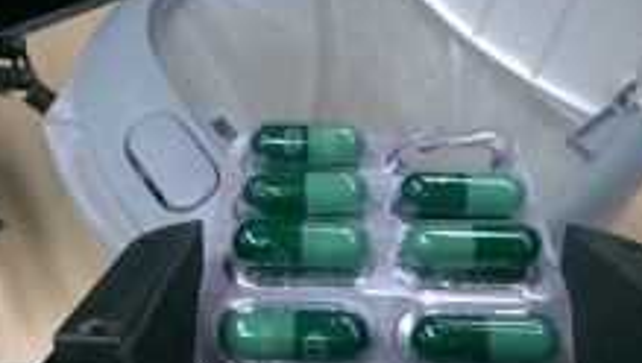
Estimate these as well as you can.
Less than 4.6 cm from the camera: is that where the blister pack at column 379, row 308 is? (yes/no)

No

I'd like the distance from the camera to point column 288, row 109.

The camera is 32.3 cm from point column 288, row 109.

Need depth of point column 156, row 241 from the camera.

Roughly 8.8 cm.

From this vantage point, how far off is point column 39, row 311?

About 44.6 cm from the camera.

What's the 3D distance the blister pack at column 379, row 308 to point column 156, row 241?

They're about 3.2 cm apart.

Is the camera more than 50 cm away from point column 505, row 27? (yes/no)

No

